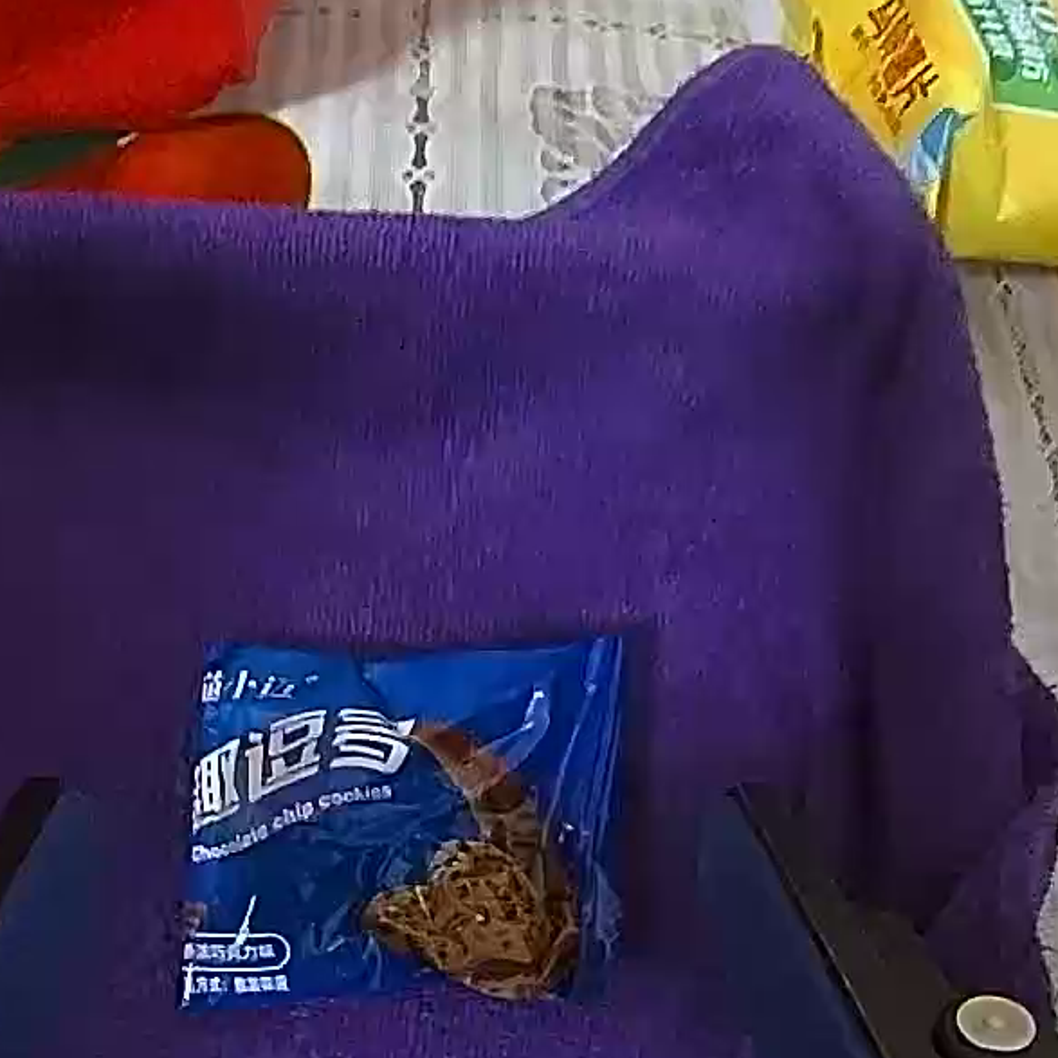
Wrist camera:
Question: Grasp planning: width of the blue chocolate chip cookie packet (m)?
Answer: 0.056 metres

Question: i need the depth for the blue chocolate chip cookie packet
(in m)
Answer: 0.139 metres

